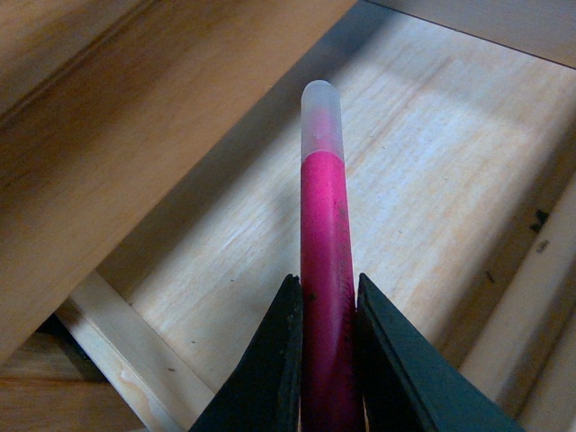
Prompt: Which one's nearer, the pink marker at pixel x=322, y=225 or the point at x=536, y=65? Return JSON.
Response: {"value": "pink marker at pixel x=322, y=225"}

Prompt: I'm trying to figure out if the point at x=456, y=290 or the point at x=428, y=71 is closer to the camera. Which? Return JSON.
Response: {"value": "point at x=456, y=290"}

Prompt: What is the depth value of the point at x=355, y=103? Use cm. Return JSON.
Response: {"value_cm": 28.9}

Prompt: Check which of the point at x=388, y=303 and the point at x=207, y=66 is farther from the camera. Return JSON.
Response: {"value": "point at x=207, y=66"}

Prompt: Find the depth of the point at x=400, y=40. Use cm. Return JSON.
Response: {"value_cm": 31.3}

